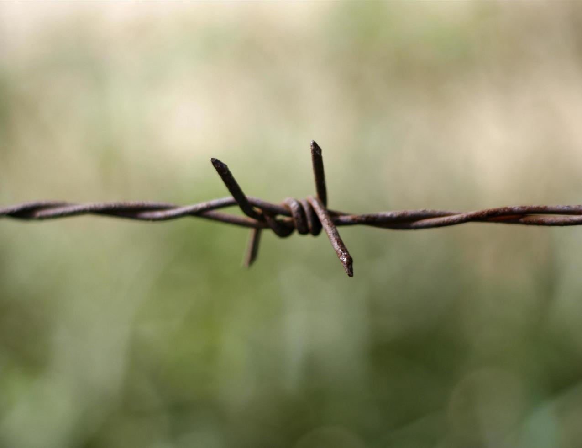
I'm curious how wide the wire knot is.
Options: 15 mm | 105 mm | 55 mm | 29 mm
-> 29 mm
